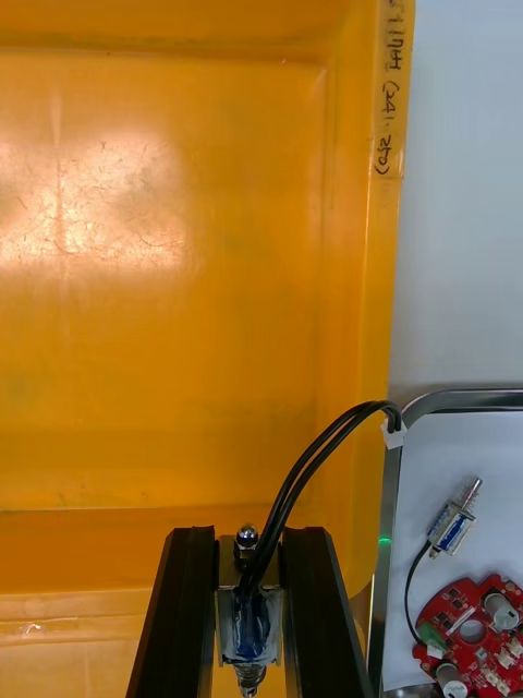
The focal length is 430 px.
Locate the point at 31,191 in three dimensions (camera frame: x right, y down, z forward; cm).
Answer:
(-12.4, -8.3, 24.0)

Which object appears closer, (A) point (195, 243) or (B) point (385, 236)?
(B) point (385, 236)

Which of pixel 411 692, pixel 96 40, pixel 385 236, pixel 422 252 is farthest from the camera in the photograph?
pixel 411 692

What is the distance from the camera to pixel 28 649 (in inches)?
11.25

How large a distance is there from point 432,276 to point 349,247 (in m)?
0.084

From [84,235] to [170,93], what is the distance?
0.093 metres

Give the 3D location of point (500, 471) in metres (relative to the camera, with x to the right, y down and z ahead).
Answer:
(0.171, 0.091, 0.290)

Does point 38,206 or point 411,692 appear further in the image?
point 411,692

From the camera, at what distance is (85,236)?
0.246m

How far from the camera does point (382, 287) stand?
0.642 feet

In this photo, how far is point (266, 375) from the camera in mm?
267

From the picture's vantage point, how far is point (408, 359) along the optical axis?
274mm

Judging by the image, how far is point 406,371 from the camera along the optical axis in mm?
275

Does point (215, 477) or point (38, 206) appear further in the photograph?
point (215, 477)

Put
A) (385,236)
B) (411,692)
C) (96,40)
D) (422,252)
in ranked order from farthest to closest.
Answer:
(411,692), (422,252), (96,40), (385,236)

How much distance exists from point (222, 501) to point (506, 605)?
203 millimetres

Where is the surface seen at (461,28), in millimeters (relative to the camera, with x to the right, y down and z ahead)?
(121, -178, 244)

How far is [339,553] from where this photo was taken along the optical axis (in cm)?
22.5

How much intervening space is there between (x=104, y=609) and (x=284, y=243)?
8.60 inches

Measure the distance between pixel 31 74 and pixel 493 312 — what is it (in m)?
0.306

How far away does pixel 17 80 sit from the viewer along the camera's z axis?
230 mm

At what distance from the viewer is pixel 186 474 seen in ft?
0.900

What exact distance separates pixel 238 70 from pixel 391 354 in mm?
191
